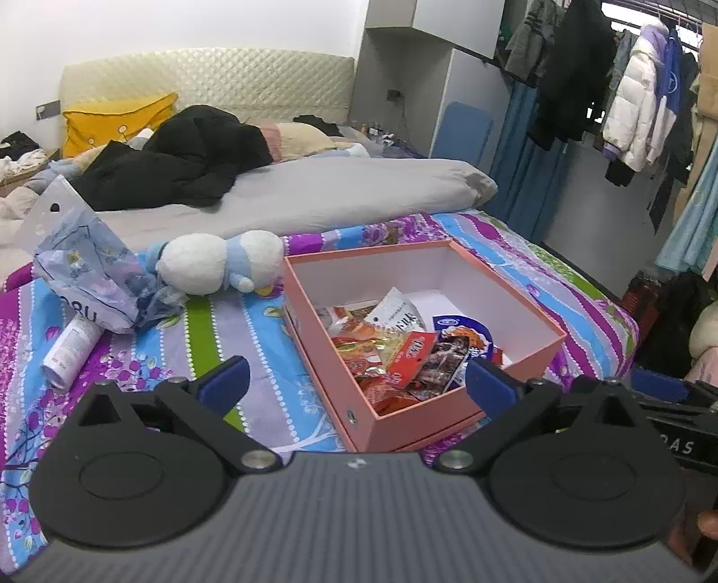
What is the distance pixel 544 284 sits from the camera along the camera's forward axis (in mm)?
777

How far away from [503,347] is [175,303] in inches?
22.23

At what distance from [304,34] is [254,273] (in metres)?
1.842

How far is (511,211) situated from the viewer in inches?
94.19

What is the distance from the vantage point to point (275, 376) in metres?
0.442

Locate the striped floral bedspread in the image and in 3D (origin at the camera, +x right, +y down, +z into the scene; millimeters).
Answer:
[269,358], at (-130, 113, 467)

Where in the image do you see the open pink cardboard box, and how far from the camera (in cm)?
(515, 309), 51.3 cm

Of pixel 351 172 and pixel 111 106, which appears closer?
pixel 351 172

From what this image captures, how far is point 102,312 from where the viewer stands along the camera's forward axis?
1.270 feet

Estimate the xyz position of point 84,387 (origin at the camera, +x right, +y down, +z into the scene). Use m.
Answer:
(-0.392, 0.153, 0.342)

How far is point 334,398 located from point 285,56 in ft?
6.329

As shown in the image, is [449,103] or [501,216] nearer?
[449,103]

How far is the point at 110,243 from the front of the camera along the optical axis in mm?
446

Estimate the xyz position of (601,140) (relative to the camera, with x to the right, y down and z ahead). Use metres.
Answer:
(1.010, -0.586, 1.027)

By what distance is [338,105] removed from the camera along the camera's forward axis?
76.49 inches

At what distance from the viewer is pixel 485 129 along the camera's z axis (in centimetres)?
166.7

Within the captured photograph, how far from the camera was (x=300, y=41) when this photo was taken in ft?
5.375

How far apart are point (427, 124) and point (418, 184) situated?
48.23 inches

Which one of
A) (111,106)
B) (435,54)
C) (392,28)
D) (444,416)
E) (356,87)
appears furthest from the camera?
(356,87)
